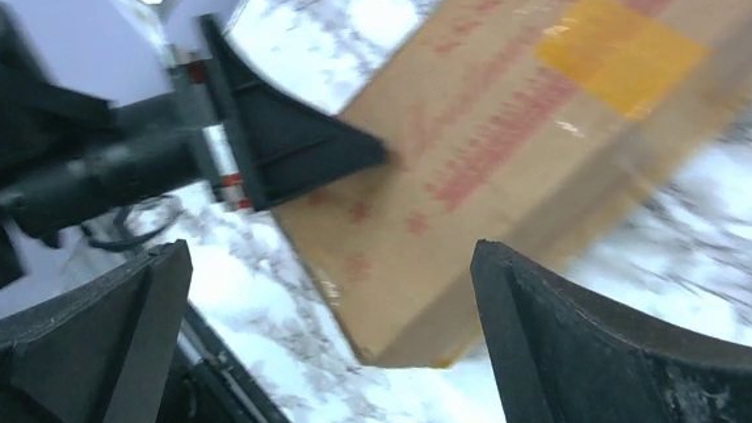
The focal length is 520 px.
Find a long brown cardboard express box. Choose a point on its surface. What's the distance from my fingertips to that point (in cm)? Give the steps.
Where the fingertips would meet: at (327, 256), depth ~ 14.9 cm
Long brown cardboard express box: at (551, 93), depth ~ 25.8 cm
Ahead = object depth - fingertip depth = 25.8 - 14.9 = 10.9 cm
Right of the fingertips ~ 10.9 cm
Down from the fingertips ~ -6.7 cm
Total distance = sqrt(ahead**2 + right**2 + down**2) = sqrt(10.9**2 + 10.9**2 + (-6.7)**2) = 16.8 cm
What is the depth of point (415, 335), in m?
0.285
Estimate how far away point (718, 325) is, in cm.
30.4
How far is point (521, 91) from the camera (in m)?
0.268
